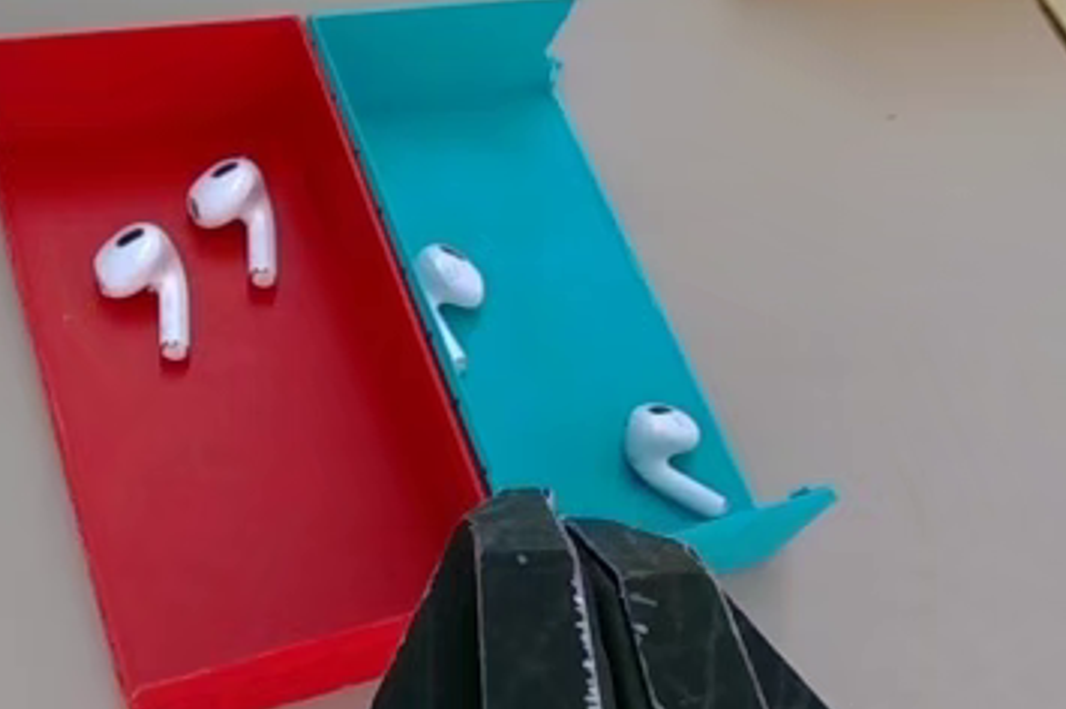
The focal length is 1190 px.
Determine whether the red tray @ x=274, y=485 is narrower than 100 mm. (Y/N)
Y
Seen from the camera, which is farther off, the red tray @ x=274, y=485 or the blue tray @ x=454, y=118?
blue tray
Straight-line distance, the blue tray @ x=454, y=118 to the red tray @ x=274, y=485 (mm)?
121
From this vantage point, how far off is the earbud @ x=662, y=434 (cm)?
27.7
